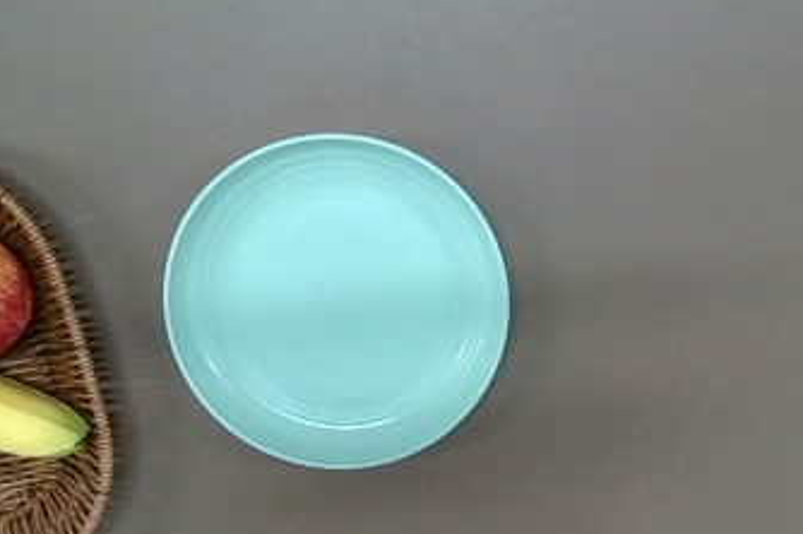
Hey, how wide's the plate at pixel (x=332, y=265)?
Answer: ~19.8 centimetres
